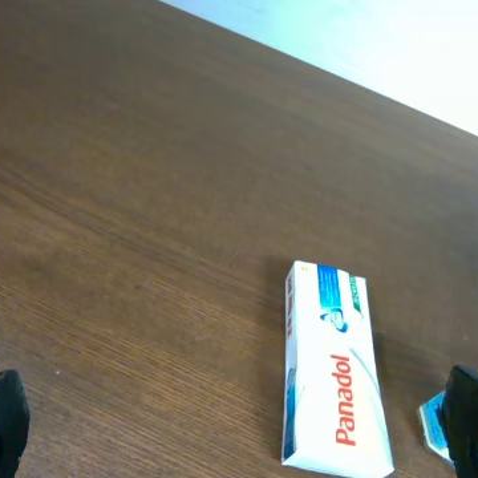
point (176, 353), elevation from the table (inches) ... 0.0
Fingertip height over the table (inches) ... 5.3
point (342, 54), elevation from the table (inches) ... 1.0
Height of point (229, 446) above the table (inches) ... 0.0
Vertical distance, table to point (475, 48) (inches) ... 3.6
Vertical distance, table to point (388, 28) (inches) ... 3.0
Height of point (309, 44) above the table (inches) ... 0.9
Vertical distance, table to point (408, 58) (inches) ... 2.1
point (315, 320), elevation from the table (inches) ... 1.1
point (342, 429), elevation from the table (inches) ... 1.1
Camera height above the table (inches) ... 8.9
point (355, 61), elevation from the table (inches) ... 1.0
